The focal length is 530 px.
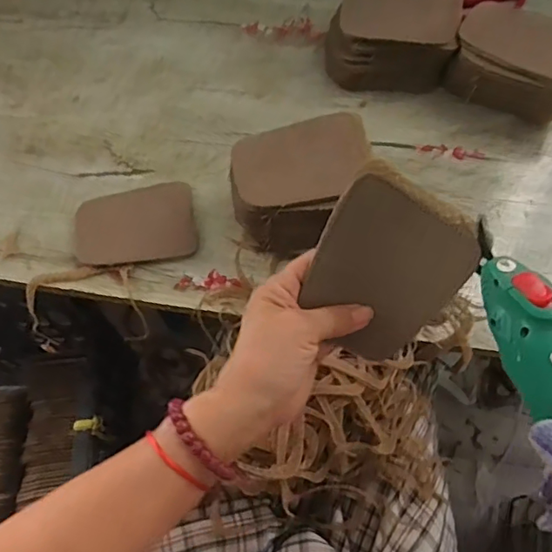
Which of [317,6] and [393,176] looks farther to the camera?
[317,6]

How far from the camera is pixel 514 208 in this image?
0.53 metres

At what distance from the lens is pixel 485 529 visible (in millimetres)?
844

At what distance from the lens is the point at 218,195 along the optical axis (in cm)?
55.0

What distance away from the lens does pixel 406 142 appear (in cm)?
57.6

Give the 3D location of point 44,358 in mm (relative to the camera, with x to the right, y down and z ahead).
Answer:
(-333, 120, 765)

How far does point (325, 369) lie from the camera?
1.420 ft

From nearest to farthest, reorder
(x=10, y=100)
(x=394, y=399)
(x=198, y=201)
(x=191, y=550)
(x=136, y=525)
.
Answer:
1. (x=136, y=525)
2. (x=191, y=550)
3. (x=394, y=399)
4. (x=198, y=201)
5. (x=10, y=100)

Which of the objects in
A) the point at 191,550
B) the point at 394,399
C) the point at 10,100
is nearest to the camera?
the point at 191,550

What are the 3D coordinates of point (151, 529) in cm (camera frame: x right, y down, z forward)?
(-7.4, 15.0, 30.5)

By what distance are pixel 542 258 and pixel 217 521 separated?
380 mm

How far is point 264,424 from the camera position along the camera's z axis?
32.9cm

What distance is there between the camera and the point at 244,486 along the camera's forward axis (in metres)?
0.40

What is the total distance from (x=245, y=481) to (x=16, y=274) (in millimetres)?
303

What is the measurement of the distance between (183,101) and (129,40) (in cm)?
12.1

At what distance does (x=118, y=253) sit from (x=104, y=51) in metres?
0.29

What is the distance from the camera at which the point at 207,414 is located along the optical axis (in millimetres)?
313

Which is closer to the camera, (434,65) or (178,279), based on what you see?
(178,279)

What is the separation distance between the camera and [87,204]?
55.0cm

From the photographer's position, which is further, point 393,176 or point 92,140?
point 92,140

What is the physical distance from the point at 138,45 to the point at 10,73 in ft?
0.51

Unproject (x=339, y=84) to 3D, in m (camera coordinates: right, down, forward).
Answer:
(0.070, -0.211, 0.607)

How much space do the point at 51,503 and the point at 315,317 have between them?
0.19 meters
